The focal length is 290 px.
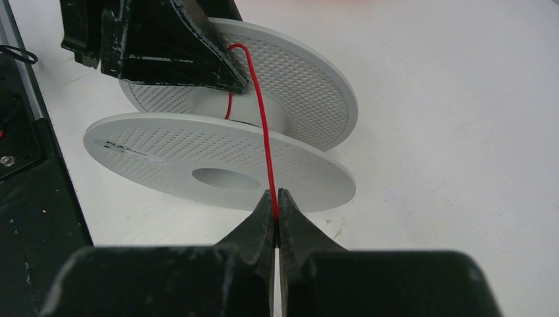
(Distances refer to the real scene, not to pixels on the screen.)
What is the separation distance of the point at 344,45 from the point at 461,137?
19.8 centimetres

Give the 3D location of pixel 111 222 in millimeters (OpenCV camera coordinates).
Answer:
(-189, 74, 319)

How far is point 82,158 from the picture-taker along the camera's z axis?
35.1 cm

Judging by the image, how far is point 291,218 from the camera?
0.10 metres

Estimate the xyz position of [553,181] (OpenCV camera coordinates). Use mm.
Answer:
(319, 29, 322)

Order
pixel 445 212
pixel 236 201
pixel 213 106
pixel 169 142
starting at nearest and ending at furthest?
pixel 169 142 < pixel 213 106 < pixel 236 201 < pixel 445 212

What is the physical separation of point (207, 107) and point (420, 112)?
28.1 centimetres

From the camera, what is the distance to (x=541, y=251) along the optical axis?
0.962 ft

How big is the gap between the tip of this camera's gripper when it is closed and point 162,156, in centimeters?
7.9

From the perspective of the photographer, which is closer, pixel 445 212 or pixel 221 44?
pixel 221 44

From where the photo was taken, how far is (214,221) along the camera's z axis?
31.5 cm

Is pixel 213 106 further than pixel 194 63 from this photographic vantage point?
Yes

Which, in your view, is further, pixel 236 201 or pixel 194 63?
pixel 236 201

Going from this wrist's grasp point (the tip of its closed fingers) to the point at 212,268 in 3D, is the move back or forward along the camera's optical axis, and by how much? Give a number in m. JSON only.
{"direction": "back", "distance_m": 0.119}

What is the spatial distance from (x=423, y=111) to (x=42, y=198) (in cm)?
48.0

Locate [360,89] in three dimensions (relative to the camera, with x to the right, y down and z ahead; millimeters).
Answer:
(111, -91, 377)

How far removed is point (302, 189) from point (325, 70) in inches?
3.22

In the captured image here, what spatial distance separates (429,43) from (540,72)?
149 mm

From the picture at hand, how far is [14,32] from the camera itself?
17.32 inches

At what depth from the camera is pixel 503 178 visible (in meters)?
0.33

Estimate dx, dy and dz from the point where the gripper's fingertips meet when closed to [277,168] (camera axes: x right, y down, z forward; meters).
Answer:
(0.001, -0.011, 0.023)

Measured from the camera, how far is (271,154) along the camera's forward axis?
15.6cm

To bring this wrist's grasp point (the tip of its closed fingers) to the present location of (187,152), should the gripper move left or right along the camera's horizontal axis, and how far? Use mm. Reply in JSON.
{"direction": "left", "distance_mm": 52}

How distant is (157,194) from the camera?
1.082 feet

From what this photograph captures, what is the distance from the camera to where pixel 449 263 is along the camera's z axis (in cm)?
3.1

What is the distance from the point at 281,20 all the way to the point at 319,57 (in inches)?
11.50

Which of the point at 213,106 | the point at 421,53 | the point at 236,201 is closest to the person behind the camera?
the point at 213,106
